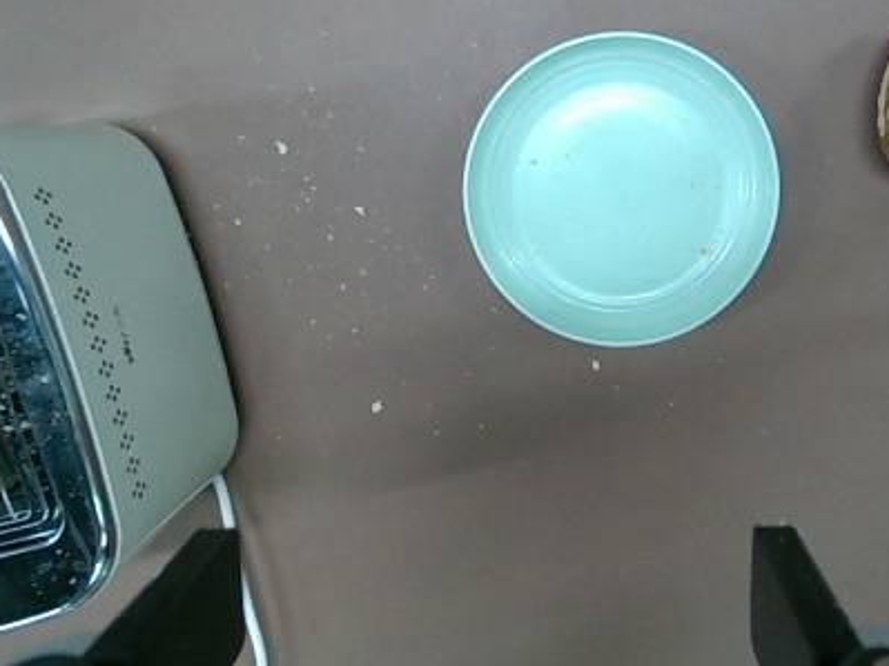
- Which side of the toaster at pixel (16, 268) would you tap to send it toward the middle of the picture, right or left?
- left
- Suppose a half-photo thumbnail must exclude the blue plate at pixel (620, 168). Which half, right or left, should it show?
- left
